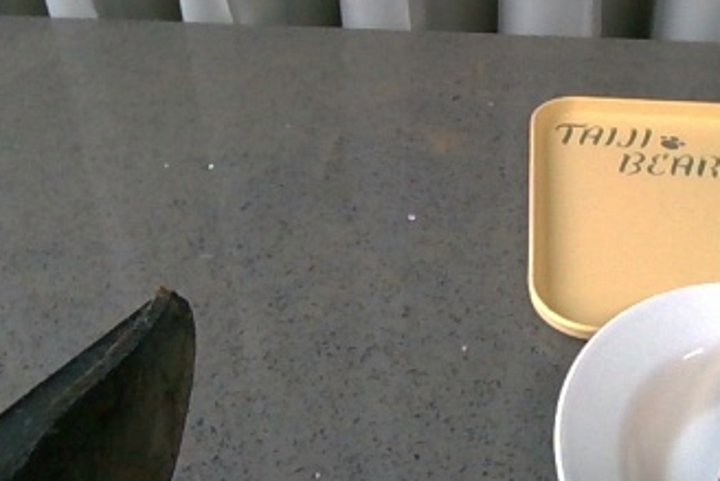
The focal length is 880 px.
distance from fingertips to the plate @ (639, 457) in millimeters? Tell me briefly.
Approximately 289 mm.

